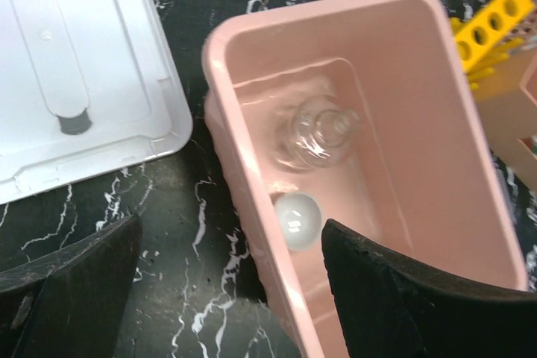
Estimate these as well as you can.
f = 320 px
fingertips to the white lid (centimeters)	27
